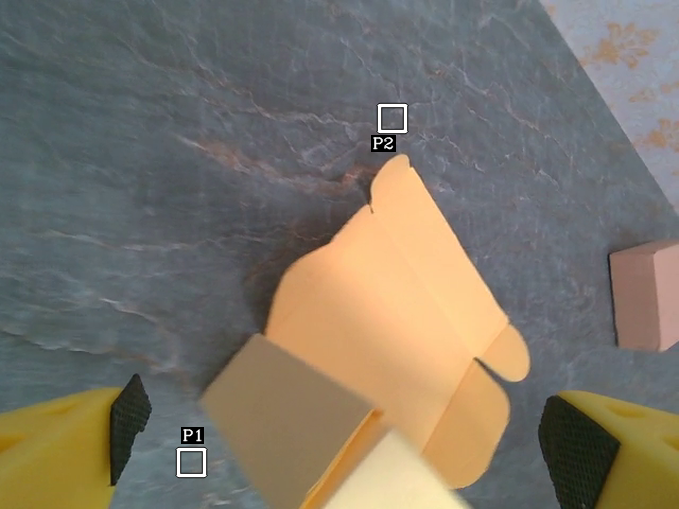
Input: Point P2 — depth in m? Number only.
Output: 0.270
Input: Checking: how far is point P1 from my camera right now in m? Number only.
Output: 0.188
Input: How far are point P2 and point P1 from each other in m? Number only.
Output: 0.225
